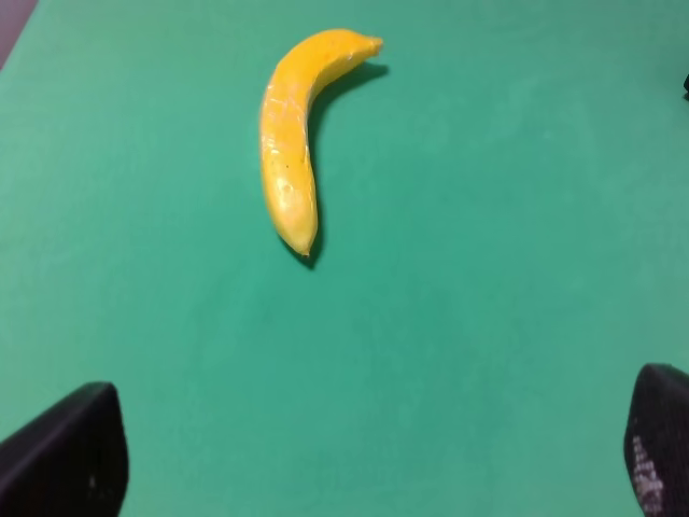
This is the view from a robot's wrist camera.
For point (391,70) versus point (230,159), the deeper object is point (391,70).
Measured in 3D, the distance from point (518,201) to point (84,321) is 27.8cm.
When point (407,218) and point (84,321) are compared by distance to the camera, the closer is point (84,321).
The photo places point (518,201) at a depth of 43.8cm.
The camera is separated from point (421,442) by 32.4cm.
Point (391,70) and point (230,159) are 15.6cm apart.
Along the camera's viewing axis, point (233,383) is 32.7cm out.
